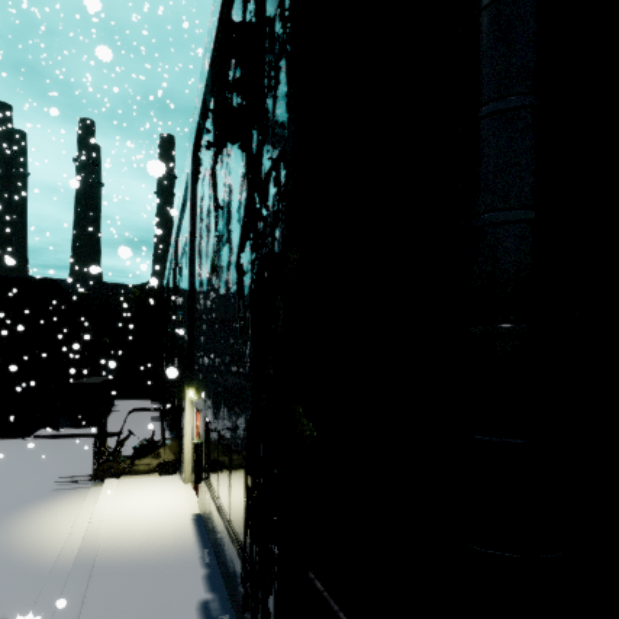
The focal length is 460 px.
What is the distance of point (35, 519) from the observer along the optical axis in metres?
11.2

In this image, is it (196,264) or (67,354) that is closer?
(196,264)

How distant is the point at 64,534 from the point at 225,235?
7.66m

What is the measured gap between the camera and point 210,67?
10685mm

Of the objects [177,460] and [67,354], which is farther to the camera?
[67,354]

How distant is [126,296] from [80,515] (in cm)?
3617

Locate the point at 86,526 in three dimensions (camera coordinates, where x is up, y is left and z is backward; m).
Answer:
(-5.07, 5.13, -10.49)

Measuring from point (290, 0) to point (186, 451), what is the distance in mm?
12404

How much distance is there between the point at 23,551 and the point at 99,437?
5342 mm

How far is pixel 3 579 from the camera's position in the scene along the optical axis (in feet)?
26.3

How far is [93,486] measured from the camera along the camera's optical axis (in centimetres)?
1401

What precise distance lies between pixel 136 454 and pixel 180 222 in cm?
1107

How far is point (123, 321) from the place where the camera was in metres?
44.7

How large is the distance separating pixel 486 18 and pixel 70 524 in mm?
12449

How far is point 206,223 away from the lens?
39.4 feet

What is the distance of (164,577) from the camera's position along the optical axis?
7499mm

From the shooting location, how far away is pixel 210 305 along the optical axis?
10500mm

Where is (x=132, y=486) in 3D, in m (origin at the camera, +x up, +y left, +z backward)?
(-5.24, 5.14, -13.34)

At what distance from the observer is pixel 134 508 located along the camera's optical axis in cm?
1129

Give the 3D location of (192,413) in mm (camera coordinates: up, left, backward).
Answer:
(-3242, 3522, -13996)
